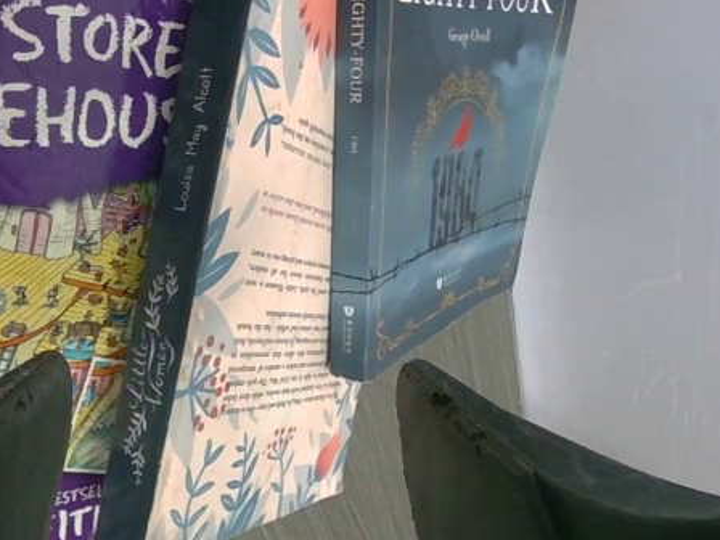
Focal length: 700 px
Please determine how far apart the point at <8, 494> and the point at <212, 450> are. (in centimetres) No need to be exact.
11 cm
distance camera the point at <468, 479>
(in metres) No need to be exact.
0.10 m
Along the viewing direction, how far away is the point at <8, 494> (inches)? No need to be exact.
4 in
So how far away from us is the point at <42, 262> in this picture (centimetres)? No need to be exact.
18 cm
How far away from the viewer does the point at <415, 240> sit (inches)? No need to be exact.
11 in
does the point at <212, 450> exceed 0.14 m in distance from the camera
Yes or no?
yes
